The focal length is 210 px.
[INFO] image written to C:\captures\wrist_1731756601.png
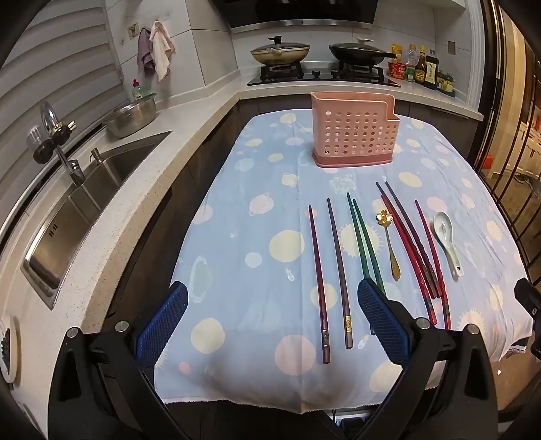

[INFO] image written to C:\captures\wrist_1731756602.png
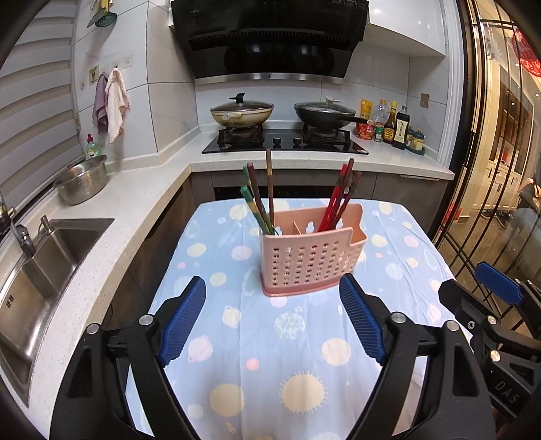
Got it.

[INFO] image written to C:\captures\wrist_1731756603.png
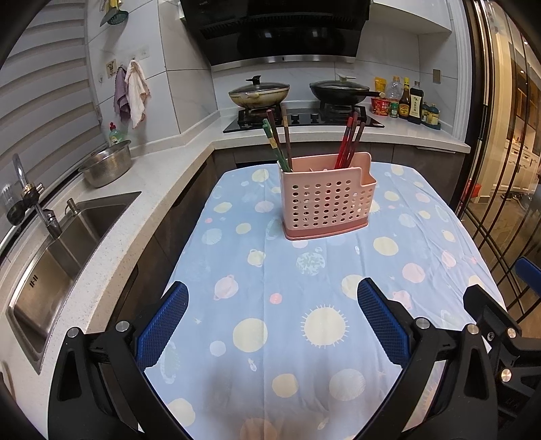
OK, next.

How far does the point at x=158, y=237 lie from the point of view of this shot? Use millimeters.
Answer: 473 millimetres
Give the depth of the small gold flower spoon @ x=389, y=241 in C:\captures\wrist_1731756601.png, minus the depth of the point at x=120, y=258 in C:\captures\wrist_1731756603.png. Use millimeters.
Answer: -46 millimetres
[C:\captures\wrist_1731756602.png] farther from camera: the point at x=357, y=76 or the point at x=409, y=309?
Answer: the point at x=357, y=76
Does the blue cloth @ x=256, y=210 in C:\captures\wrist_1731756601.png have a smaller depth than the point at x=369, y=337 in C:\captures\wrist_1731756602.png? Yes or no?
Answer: no
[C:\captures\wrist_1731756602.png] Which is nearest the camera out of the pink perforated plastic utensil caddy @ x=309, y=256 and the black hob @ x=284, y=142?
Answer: the pink perforated plastic utensil caddy
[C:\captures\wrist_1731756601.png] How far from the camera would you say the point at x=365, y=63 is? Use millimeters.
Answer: 780 millimetres
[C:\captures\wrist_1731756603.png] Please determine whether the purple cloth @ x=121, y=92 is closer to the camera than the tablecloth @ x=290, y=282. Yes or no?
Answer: no
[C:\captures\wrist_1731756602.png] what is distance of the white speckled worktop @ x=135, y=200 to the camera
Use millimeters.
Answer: 536 millimetres
